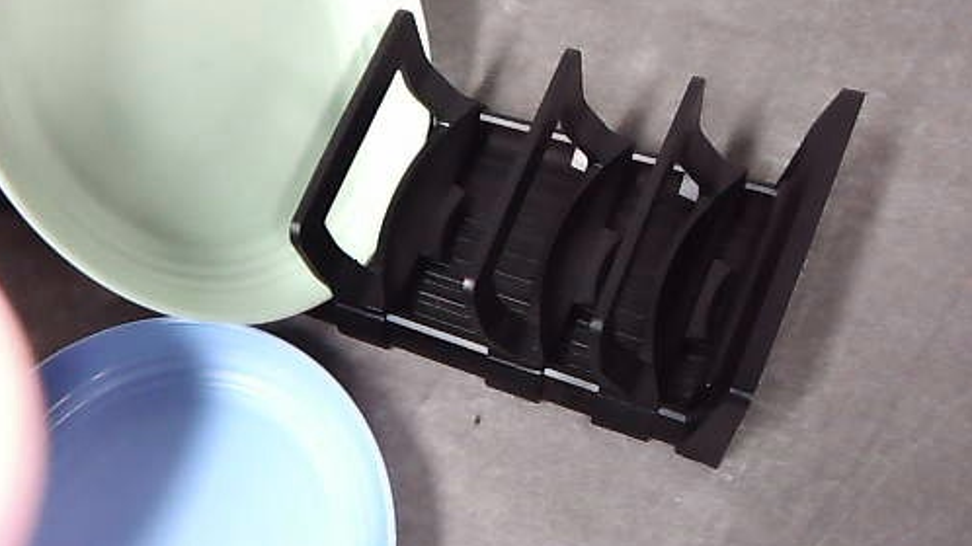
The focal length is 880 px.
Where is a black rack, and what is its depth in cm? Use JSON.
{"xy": [609, 281], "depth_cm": 29.3}
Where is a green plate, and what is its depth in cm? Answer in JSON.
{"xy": [155, 82], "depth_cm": 34.3}
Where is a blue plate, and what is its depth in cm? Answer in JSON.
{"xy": [215, 459], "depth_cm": 37.4}
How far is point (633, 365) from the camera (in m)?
0.33
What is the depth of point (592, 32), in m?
0.42
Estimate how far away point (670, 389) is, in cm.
33.6
